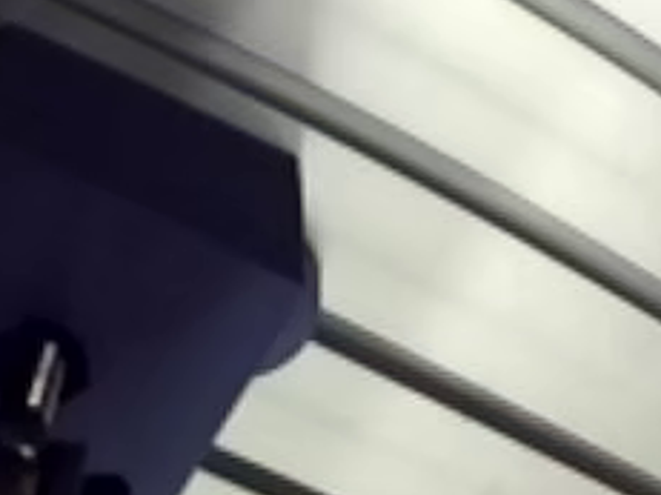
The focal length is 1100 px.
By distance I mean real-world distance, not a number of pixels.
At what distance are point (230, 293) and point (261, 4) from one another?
0.080 metres

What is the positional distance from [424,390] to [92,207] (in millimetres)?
130

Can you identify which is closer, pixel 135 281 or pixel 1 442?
pixel 1 442

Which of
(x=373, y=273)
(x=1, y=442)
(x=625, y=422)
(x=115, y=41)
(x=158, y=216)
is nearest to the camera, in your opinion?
(x=1, y=442)

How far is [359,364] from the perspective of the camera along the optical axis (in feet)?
0.933

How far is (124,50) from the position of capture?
0.813 ft

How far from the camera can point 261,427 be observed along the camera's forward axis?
0.290 metres

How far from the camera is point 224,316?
0.651 feet

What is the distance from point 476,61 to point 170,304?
9.9 centimetres

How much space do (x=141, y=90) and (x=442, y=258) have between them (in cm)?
8.4

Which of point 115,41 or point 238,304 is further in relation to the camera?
point 115,41

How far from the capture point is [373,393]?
0.287m

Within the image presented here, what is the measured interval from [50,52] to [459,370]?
0.429 feet

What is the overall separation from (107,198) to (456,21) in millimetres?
100

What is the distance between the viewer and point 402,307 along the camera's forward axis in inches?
10.88

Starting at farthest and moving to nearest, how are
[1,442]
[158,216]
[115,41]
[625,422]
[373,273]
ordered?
[625,422]
[373,273]
[115,41]
[158,216]
[1,442]

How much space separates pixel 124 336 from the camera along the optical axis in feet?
0.652

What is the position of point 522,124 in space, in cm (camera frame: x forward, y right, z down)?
(25.8, 4.6, -3.0)

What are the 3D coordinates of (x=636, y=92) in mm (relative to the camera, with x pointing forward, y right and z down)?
(256, 74, -38)

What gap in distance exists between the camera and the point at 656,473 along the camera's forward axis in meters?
0.301

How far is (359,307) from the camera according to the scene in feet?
0.905

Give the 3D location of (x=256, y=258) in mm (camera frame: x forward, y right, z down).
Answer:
(196, -13, 2)

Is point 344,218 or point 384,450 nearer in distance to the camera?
point 344,218
